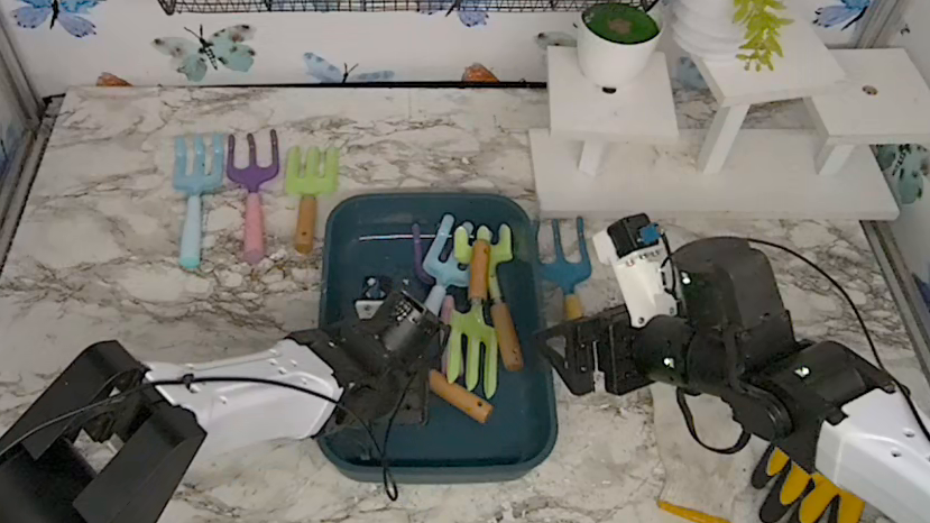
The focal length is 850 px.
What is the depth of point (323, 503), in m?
0.875
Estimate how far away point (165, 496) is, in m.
0.491
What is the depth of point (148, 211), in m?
1.119
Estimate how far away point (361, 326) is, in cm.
75.0
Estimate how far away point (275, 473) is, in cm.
89.6
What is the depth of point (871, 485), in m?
0.536
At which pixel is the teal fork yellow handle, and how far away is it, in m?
(563, 269), 1.059 m
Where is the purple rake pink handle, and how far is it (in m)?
(252, 209), 1.102 m
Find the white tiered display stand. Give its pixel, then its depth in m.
(774, 164), 1.132 m
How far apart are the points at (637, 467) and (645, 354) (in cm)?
25.2
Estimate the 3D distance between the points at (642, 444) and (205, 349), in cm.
50.3
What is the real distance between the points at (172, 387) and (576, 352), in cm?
35.1
